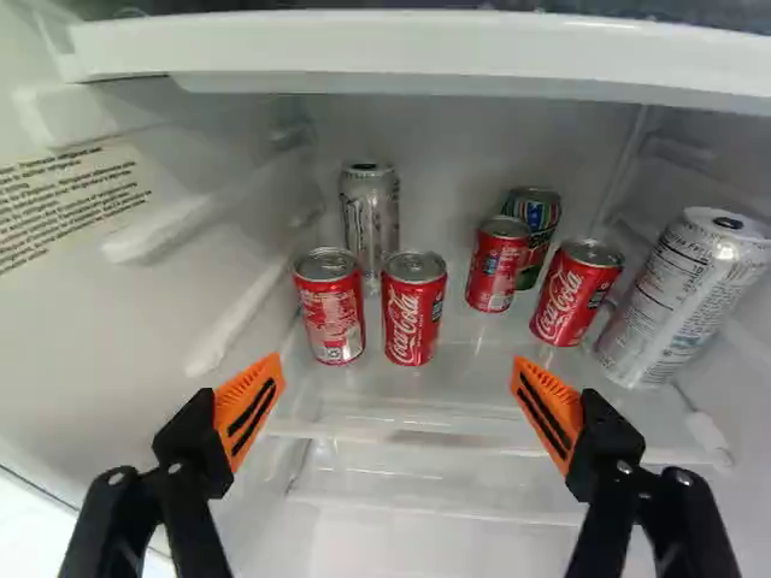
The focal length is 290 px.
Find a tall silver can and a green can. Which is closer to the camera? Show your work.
Tall silver can: pixel (370, 214), depth ≈ 29.0 cm
Green can: pixel (534, 229), depth ≈ 32.4 cm
Compare the depths: 29.0 < 32.4
Closer: tall silver can
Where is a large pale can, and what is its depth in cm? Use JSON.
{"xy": [686, 299], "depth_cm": 20.2}
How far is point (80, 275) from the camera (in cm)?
11.6
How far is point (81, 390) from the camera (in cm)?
12.0
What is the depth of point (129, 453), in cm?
14.5
